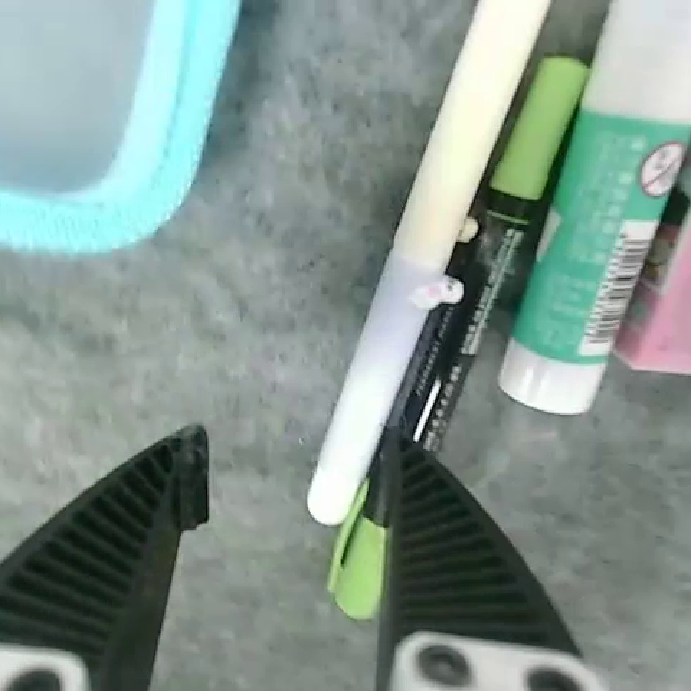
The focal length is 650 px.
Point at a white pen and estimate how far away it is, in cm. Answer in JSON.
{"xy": [504, 28], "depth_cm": 12.2}
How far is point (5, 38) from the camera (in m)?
0.130
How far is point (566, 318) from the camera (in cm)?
13.0
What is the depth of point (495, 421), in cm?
16.1
